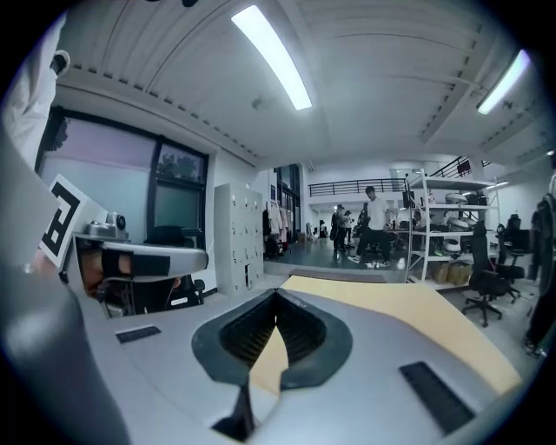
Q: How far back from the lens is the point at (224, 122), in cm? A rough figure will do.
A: 170
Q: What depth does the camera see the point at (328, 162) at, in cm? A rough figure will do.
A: 475
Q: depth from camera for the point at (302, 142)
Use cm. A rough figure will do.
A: 234
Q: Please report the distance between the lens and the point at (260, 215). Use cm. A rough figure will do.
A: 252
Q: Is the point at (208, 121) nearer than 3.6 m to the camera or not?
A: Yep.
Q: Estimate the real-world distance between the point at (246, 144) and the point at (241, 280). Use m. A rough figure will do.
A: 2.54
